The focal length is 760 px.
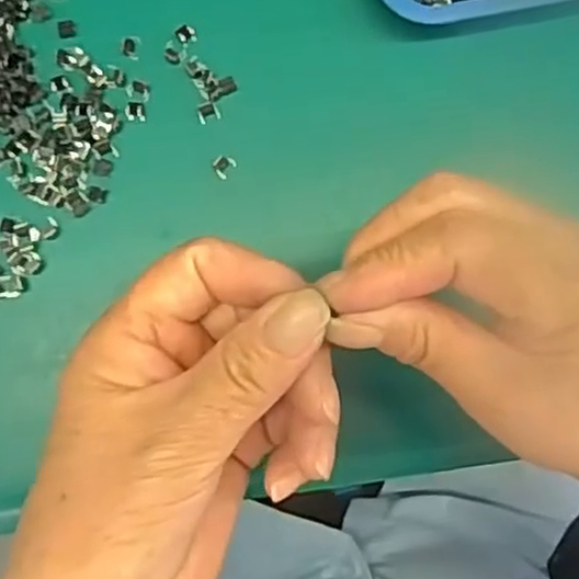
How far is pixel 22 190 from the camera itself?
1.033ft

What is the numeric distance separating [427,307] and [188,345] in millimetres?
70

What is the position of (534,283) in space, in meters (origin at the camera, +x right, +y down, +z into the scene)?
(0.065, -0.002, 0.196)

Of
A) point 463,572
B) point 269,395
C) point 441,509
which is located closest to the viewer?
point 269,395

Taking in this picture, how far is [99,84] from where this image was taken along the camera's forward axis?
0.32 metres

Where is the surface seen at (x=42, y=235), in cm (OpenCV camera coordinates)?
(-9.6, -2.2, 31.4)

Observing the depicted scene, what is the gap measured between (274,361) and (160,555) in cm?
5.8

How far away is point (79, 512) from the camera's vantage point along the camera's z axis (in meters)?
0.21

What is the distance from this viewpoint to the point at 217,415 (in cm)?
20.8

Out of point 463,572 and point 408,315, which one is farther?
point 463,572

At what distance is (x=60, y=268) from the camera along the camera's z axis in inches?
12.46

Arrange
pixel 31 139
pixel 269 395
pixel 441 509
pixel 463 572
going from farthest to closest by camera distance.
1. pixel 441 509
2. pixel 463 572
3. pixel 31 139
4. pixel 269 395

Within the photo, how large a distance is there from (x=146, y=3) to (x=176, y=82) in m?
0.04

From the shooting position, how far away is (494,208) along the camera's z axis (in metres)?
0.20

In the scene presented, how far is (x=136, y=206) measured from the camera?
31.8 centimetres

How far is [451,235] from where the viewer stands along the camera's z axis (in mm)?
198

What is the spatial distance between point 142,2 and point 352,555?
0.29m

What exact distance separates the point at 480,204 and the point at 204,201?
142 mm

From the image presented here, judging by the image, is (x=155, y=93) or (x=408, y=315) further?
(x=155, y=93)

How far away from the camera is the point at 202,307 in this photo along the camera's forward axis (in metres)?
0.23

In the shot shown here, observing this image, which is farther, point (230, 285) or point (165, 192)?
point (165, 192)

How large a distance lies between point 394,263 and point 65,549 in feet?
0.36

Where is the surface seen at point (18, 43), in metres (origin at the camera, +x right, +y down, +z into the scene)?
(-0.109, -0.101, 0.318)
